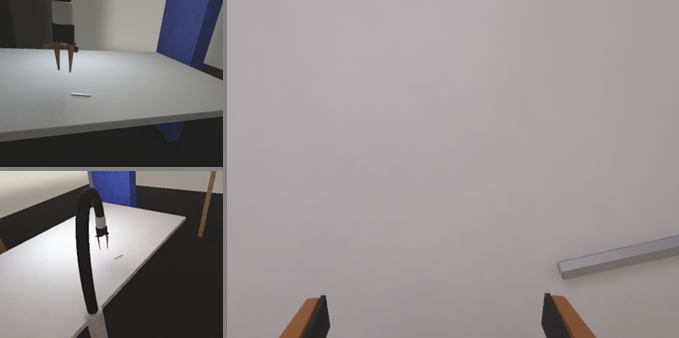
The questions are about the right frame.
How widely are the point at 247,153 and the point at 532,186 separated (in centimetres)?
11.3

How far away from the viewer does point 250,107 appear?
0.137 meters

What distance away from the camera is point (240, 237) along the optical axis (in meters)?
0.154

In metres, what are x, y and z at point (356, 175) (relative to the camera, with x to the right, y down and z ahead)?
(-0.039, 0.003, 0.147)

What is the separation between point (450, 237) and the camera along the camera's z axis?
0.515ft

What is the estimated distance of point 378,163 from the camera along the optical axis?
146mm

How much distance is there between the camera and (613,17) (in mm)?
133

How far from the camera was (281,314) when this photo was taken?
16.7cm

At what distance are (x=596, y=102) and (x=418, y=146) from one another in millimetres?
67

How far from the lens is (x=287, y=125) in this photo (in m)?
0.139

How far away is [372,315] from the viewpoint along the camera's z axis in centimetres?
16.9

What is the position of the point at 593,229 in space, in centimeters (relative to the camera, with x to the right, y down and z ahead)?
(5.7, 2.5, 15.8)

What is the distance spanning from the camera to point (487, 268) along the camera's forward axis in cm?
16.2

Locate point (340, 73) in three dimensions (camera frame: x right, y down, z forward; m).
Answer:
(-0.041, -0.034, 0.134)
